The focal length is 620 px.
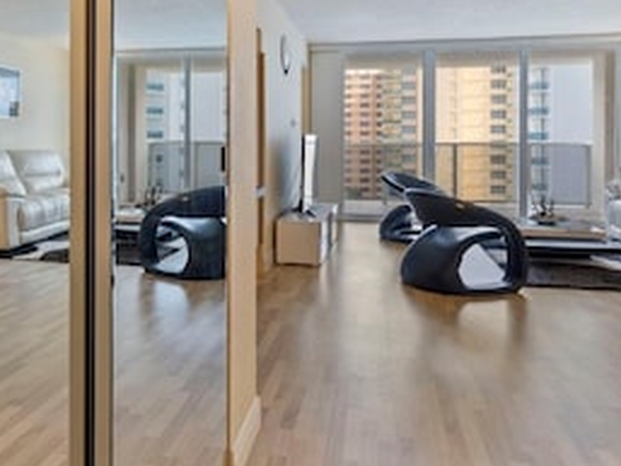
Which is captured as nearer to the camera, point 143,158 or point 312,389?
point 143,158

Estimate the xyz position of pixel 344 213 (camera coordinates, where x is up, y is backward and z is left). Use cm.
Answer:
(31, -853, -43)

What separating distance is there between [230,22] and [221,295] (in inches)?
32.9

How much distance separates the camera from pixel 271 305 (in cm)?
407

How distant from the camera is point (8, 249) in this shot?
4.55 ft

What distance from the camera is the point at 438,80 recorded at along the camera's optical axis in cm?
826

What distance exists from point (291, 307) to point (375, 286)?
936mm

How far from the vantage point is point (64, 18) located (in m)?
1.02

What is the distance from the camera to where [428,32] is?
7344mm

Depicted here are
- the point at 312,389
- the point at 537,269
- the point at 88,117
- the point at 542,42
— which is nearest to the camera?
the point at 88,117

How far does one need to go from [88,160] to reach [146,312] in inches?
20.3

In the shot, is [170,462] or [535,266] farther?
[535,266]

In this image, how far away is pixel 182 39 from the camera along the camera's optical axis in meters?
1.51

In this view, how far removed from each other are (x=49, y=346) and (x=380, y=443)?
1380mm

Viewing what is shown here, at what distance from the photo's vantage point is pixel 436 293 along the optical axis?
4.59 meters

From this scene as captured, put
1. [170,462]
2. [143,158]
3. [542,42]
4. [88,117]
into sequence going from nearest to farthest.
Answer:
[88,117], [143,158], [170,462], [542,42]

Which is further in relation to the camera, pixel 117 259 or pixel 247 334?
pixel 247 334

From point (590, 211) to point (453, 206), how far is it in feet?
15.5

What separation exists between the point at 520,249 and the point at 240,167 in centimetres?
305

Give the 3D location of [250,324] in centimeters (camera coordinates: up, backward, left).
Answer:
(-31, -226, 22)

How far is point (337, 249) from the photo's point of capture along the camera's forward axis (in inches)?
248

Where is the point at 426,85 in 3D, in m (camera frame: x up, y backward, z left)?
(2.01, -8.22, -1.53)

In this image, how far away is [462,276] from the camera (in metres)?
5.05
